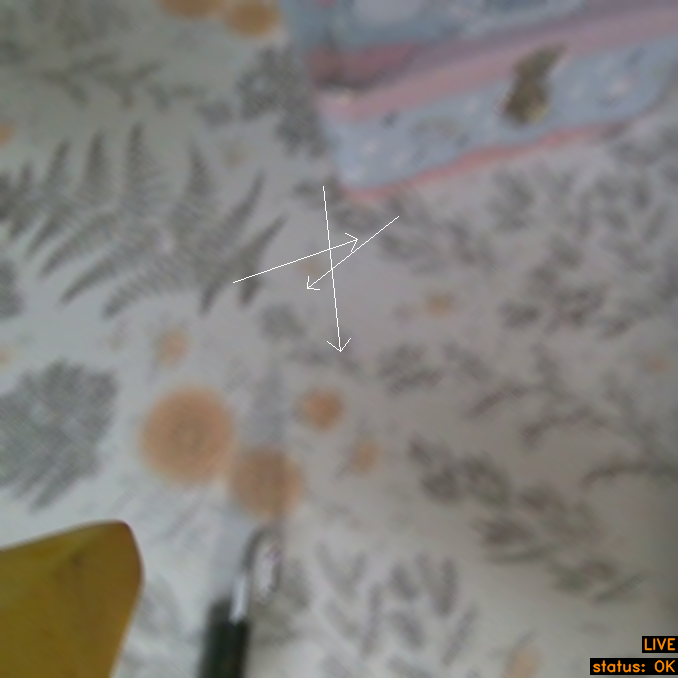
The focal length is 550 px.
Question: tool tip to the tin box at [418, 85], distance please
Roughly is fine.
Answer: It measures 0.17 metres.

